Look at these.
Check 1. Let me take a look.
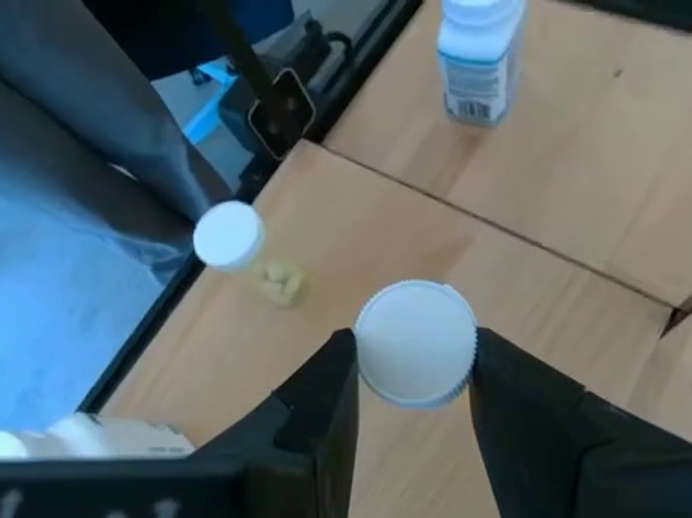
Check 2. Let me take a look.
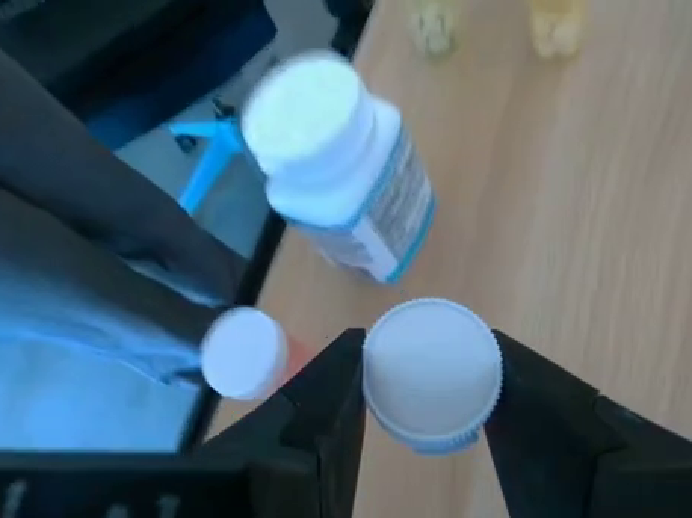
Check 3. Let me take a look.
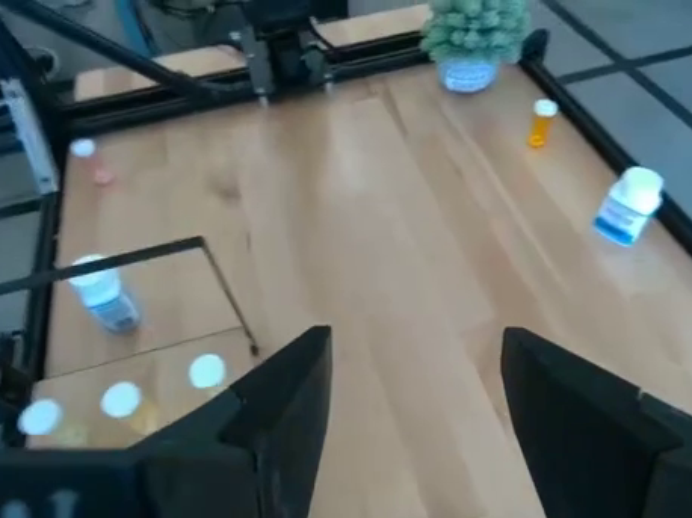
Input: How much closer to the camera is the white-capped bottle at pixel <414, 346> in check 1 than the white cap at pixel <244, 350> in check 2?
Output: 0.043 meters
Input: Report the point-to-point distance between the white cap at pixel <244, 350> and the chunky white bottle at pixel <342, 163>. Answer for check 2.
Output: 0.061 meters
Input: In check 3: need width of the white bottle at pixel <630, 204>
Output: 0.054 meters
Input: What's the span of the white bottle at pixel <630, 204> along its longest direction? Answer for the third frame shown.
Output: 0.090 meters
